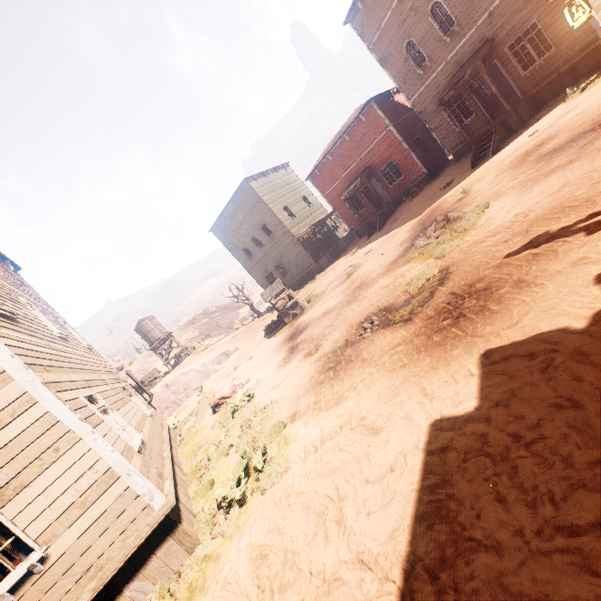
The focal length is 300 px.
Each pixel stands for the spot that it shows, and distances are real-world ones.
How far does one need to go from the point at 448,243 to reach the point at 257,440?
23.1 feet

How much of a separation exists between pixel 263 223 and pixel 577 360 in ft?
93.2

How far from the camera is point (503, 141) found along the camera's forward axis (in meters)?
14.2

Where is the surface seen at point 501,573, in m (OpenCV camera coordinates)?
(1.41, 1.91, 2.11)

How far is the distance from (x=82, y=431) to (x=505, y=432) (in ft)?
18.9

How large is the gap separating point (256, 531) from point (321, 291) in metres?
14.4

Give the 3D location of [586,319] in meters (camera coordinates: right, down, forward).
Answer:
(3.13, 0.21, 3.29)

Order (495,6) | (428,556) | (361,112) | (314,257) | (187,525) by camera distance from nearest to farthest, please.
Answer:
(428,556), (187,525), (495,6), (361,112), (314,257)

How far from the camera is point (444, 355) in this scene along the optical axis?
4.57 meters

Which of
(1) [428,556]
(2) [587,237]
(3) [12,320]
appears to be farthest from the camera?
(3) [12,320]

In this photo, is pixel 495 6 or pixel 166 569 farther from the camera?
pixel 495 6

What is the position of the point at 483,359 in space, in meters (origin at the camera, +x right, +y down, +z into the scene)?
(2.37, 0.76, 3.90)

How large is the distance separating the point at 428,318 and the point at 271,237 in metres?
25.4

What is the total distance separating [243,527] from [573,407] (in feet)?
15.3

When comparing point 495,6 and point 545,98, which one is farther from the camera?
point 545,98

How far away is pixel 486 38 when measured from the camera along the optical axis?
14.1 metres

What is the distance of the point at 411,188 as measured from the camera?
22.1 m

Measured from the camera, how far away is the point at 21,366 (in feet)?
15.1

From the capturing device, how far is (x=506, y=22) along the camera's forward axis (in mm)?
13289

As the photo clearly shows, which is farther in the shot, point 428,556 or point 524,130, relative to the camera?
point 524,130

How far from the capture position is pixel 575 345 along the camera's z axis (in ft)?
10.3

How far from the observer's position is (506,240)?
6.17 meters

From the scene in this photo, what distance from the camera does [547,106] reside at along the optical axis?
13930 mm
